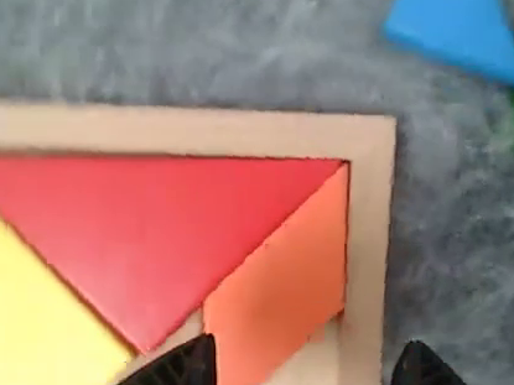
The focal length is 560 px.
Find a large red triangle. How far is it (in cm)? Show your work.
Location: (144, 233)
Edge pixels: (142, 349), (146, 157)
Size in the image = √((146 - 142)² + (349 - 157)²) = 192 px
Actual size ≈ 4.8 cm
Depth = focal length × actual size / size in the image = 560 × 4.8 / 192 = 14.0 cm
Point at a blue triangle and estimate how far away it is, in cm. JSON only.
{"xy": [447, 15], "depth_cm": 12.6}
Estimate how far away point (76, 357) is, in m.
0.144
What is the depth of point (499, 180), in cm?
13.7
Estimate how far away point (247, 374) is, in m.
0.141
